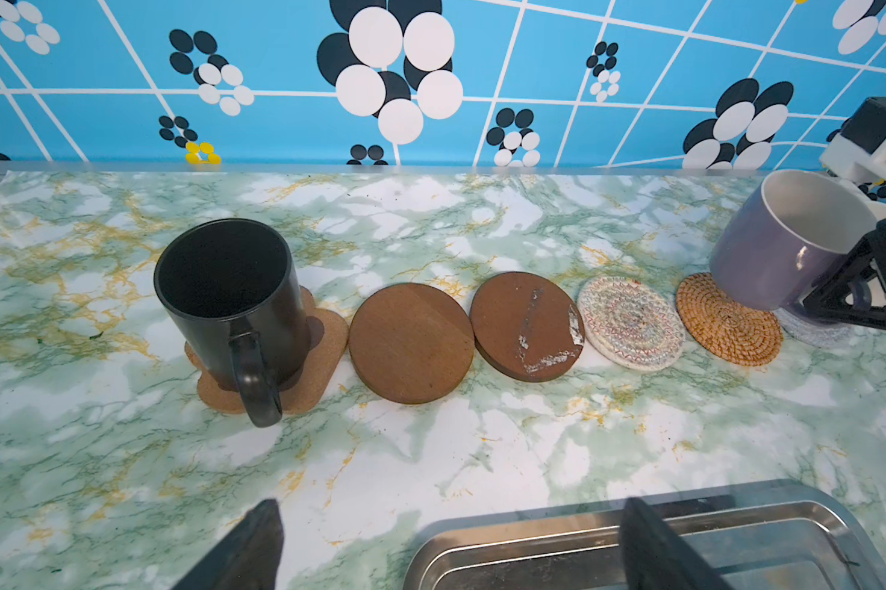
[request] Using depth, how far is the woven rattan disc at [738, 332] from the black mug at [224, 271] (centimetres)?
[reply] 47.7
[request] I'm wondering whether the plain dark-brown disc at [413, 341] is less wide than 4.3 centimetres. Return a boolean.
[reply] False
[request] Identify the one closer to the camera: the black mug at [224, 271] or the scratched dark-brown disc at [526, 316].
[reply] black mug
